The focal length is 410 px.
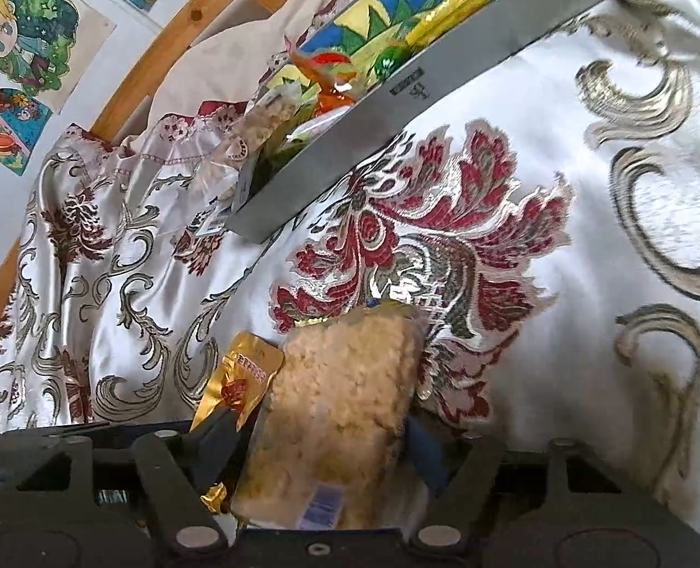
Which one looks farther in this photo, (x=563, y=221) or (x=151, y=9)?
(x=151, y=9)

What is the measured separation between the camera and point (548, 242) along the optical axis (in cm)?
14.5

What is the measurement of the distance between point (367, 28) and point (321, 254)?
303 millimetres

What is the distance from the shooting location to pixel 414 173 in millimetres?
197

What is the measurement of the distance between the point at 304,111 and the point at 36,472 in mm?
274

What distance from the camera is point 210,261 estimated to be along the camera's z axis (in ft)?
1.177

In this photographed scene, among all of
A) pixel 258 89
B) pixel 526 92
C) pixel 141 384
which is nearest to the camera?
pixel 526 92

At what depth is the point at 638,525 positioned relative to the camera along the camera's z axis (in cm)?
4.8

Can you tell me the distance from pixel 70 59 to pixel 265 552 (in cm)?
90.1

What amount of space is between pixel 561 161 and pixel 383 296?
10.2 centimetres

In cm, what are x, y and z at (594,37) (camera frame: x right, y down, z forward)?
(12.2, -12.4, 15.0)

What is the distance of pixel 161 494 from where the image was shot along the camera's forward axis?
0.061 metres

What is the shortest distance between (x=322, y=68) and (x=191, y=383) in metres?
0.234

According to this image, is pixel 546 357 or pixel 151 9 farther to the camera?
pixel 151 9

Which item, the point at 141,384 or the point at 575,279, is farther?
the point at 141,384

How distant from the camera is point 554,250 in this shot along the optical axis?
0.466 feet

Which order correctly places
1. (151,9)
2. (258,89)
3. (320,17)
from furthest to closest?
(151,9) > (258,89) > (320,17)

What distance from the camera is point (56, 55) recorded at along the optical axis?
0.570 metres

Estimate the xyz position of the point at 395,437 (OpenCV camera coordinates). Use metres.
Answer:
(0.015, 0.049, 0.125)

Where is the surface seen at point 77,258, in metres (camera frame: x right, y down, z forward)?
(-0.378, -0.044, 0.486)

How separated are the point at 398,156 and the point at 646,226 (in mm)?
129

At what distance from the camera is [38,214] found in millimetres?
500

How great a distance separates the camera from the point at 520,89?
173 mm
